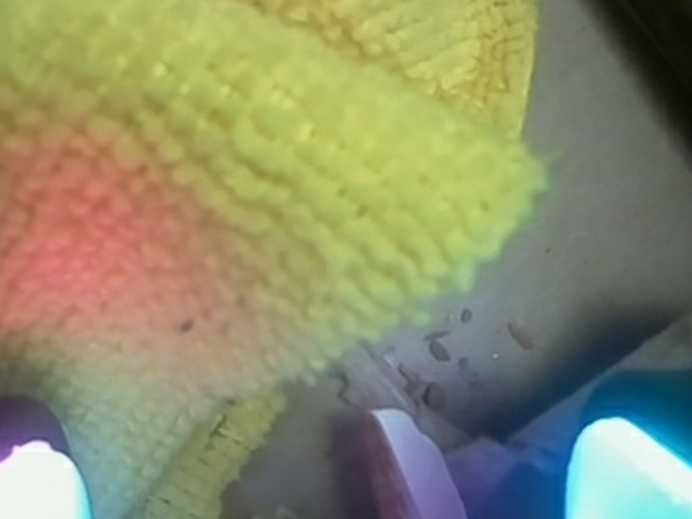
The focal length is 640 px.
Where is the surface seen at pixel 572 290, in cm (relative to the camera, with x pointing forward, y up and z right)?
(8.4, -0.4, 2.9)

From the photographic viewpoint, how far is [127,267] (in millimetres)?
42

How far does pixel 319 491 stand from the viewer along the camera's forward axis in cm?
7.5

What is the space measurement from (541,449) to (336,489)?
2.4 centimetres

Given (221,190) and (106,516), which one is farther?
(106,516)

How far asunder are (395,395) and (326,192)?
43 mm

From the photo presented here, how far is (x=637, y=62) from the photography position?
0.082 metres

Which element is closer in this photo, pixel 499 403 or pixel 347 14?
pixel 347 14

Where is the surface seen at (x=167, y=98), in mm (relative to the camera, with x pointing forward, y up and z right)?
(37, 10, -11)

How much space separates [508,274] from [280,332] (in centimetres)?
4.4

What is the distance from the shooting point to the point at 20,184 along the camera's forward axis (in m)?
0.038

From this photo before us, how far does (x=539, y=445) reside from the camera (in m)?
0.076

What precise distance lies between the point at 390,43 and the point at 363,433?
0.135 ft

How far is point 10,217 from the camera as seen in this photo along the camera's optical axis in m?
0.039

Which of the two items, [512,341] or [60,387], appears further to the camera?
[512,341]

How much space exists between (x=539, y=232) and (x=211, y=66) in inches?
2.16

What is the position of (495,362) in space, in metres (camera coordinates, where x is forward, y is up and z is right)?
(0.081, -0.013, 0.019)

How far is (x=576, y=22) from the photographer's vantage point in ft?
0.262

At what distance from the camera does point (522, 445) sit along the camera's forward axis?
76 millimetres

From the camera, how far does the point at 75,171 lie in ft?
0.124

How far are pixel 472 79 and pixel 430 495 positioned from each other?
0.043 m
